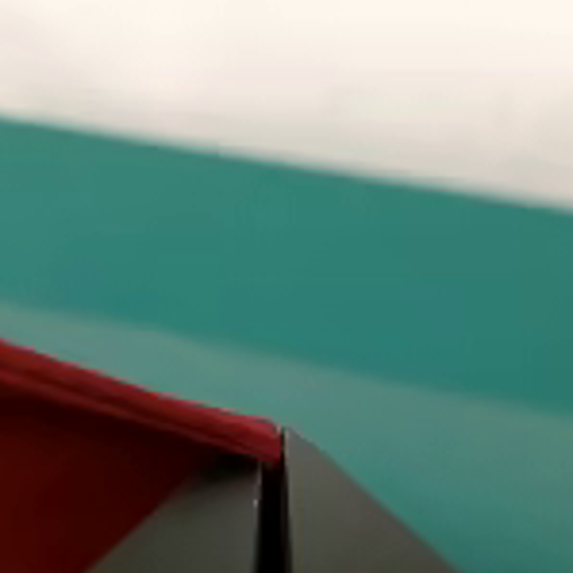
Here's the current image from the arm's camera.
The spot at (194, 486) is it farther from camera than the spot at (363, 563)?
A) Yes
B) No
A
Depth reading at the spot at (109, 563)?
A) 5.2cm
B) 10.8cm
B
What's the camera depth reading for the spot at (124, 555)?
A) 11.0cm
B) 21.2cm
A
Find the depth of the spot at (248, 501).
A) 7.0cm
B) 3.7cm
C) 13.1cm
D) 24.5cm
C
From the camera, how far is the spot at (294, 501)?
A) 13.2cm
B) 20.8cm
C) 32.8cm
A
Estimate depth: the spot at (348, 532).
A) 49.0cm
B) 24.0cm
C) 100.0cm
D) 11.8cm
D
